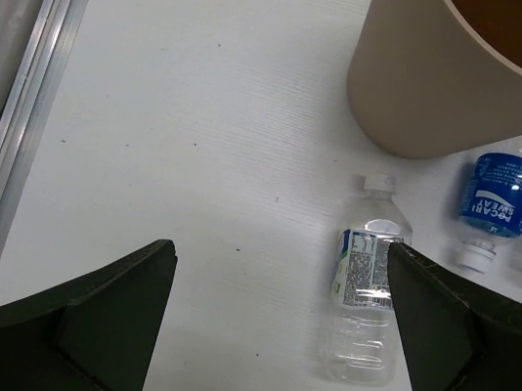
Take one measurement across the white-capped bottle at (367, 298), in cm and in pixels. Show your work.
Real size ≈ 21.9 cm
Endpoints: (357, 384), (382, 174)
Size in pixels = sqrt((382 - 357)^2 + (384 - 174)^2) = 211 px
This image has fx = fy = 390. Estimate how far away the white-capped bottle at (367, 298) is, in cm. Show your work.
Depth = focal length * real size / size in pixels = 390 * 21.9 / 211 = 40.5 cm
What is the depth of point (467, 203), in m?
0.38
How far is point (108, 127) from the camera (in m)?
0.40
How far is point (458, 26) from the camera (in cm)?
17.1
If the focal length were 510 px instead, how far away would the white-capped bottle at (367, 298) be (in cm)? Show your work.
Depth = focal length * real size / size in pixels = 510 * 21.9 / 211 = 52.9 cm
